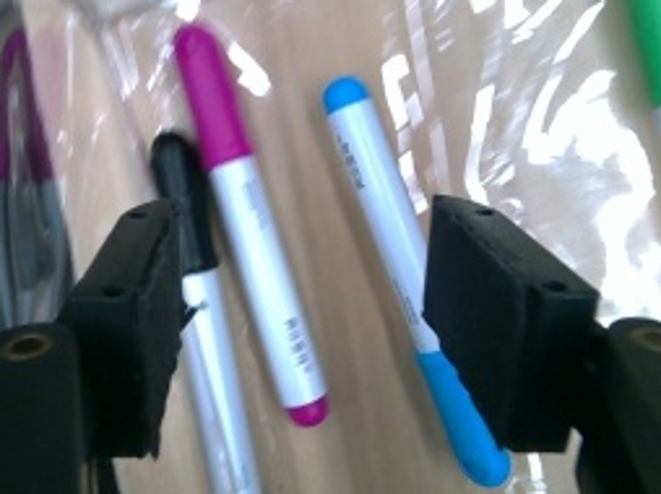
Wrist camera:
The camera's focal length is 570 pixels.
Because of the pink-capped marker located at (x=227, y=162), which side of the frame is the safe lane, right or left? right
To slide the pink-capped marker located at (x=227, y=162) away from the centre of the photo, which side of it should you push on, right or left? right
